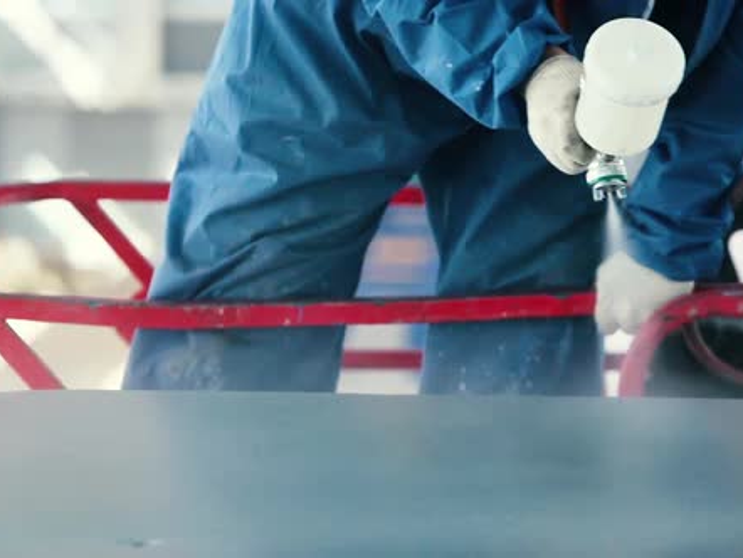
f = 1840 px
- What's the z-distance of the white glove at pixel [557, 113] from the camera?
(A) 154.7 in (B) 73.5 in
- (B) 73.5 in
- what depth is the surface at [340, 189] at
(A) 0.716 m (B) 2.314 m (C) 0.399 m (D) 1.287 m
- (B) 2.314 m
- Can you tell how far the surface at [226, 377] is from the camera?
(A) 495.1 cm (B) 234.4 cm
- (B) 234.4 cm
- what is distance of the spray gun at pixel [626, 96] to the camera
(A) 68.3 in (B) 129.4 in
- (A) 68.3 in
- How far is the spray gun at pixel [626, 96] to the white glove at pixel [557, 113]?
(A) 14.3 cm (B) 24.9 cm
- (A) 14.3 cm
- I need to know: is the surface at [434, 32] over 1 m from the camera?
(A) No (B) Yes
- (B) Yes
